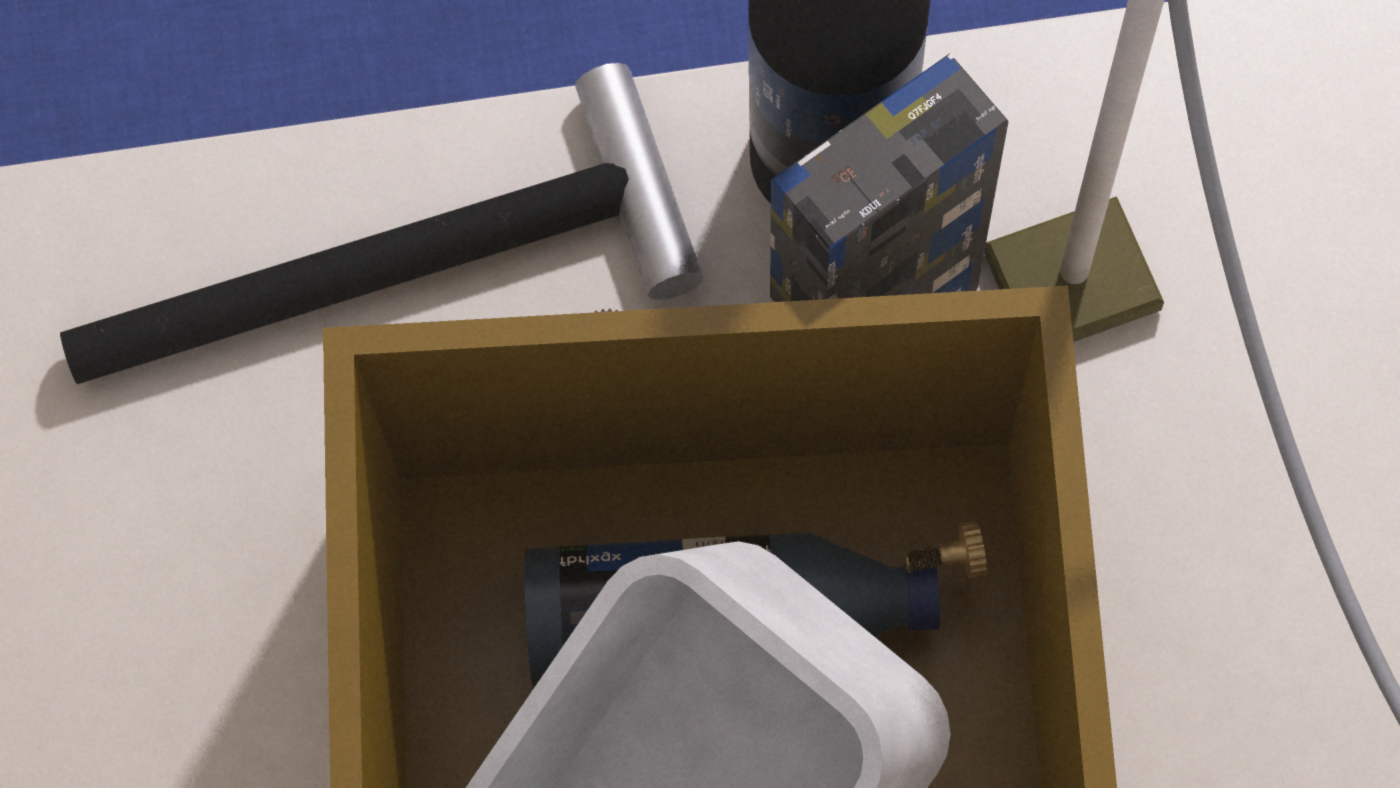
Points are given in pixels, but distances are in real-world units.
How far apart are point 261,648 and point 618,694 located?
203mm

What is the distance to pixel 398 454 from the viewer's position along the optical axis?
1.380 meters

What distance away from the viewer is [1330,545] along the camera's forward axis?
1180 millimetres

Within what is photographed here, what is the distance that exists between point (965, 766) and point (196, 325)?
0.398m

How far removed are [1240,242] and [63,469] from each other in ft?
1.801

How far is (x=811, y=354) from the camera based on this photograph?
4.213 ft

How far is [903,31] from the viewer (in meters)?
1.276

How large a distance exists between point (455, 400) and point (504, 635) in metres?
0.129

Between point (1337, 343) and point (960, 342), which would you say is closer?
point (960, 342)

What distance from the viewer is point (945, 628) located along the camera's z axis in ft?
4.547

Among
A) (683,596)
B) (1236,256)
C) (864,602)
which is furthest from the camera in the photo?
(864,602)

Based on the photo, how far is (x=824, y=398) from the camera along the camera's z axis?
133.8cm

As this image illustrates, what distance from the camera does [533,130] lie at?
147.0cm

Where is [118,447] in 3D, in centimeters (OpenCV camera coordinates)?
(-26.4, 2.4, 142.3)

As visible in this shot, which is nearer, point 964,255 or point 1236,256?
point 1236,256

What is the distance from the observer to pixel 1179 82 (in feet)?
4.830

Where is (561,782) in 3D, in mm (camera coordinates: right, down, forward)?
(-57, 159, 1282)
